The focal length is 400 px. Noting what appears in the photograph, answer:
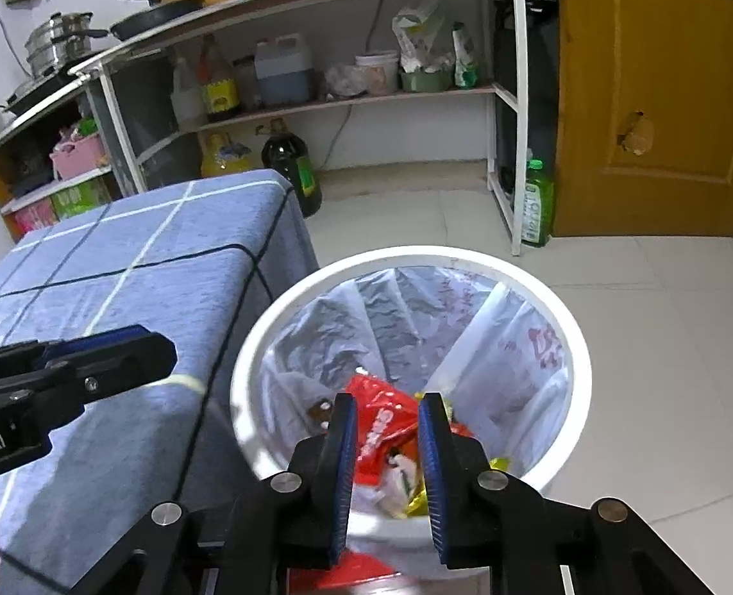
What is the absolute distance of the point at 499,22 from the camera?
0.890 metres

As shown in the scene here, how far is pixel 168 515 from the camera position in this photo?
0.064m

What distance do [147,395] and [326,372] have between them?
17.4cm

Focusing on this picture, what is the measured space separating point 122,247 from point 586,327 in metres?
0.852

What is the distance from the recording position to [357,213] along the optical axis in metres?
1.271

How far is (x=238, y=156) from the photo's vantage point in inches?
46.58

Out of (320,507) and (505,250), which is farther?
(505,250)

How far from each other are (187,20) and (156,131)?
17.39 inches

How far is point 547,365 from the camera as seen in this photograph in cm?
26.5

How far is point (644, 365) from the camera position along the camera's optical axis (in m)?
0.648

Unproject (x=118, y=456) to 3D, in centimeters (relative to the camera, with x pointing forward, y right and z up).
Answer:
(19.3, -15.3, -9.5)

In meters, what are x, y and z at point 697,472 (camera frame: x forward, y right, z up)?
(0.448, 0.566, -0.298)

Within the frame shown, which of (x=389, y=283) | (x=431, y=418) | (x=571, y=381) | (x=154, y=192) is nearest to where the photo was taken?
(x=431, y=418)

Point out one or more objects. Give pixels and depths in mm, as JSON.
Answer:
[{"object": "red scrap", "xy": [349, 574], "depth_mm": 364}, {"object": "blue checked cloth", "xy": [131, 288], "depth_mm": 335}]

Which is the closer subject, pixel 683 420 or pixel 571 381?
pixel 571 381

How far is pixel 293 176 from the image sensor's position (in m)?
1.207

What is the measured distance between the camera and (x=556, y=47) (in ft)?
2.422

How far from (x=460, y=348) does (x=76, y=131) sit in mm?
1154
